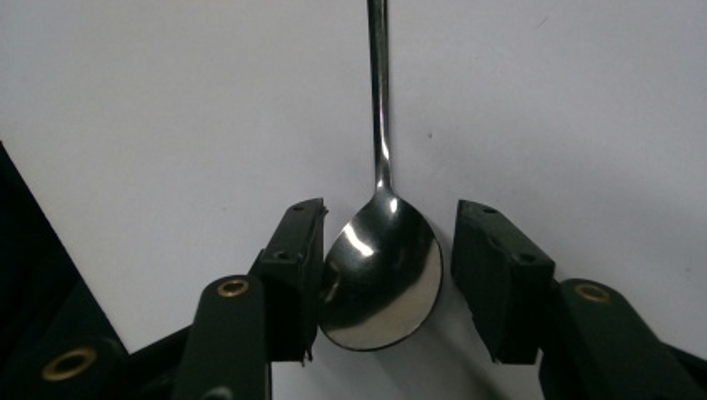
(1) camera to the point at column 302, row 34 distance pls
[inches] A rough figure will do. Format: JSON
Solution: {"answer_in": 6}
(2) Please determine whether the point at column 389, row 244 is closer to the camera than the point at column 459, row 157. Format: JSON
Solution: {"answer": true}
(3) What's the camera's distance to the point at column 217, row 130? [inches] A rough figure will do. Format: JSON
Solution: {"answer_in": 6}
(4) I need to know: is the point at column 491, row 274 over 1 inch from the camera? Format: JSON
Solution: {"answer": true}
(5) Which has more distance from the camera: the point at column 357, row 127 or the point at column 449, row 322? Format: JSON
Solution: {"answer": "point at column 357, row 127"}
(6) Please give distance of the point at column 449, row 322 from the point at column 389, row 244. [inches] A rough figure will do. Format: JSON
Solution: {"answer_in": 1}
